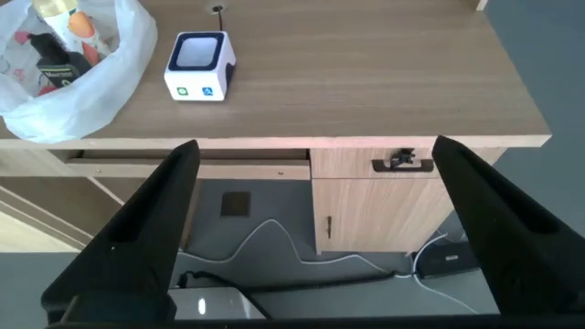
Which is the far one, point <467, 195> or point <218, 34>? Tell me briefly. I'd go with point <218, 34>.
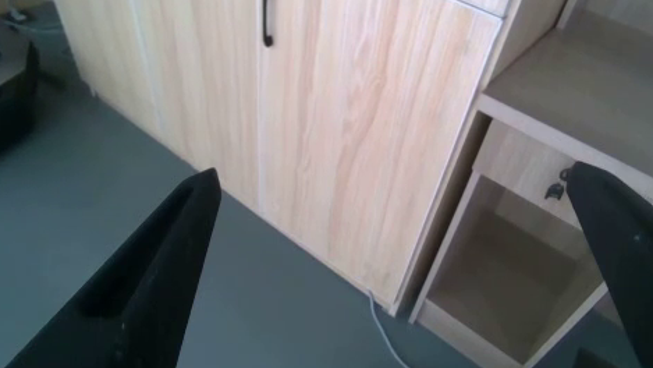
Which is the far one, the cabinet doors @ <350, 95> or the floor @ <252, 318>? Tell me briefly. I'd go with the floor.
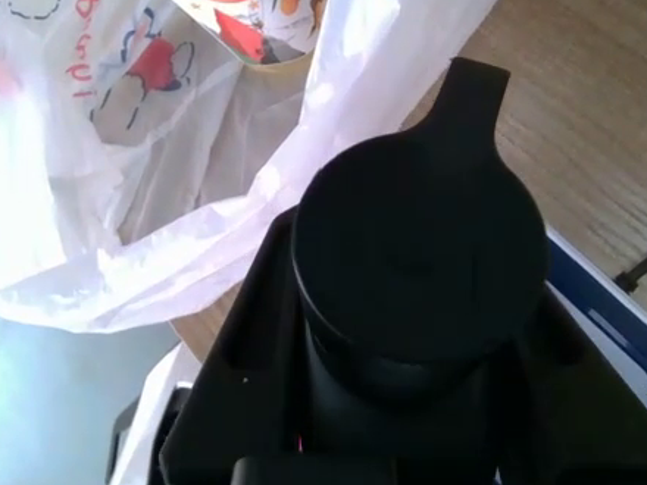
Which is the far one, point <394, 282> or point <593, 325>? Tell me briefly. I'd go with point <593, 325>.
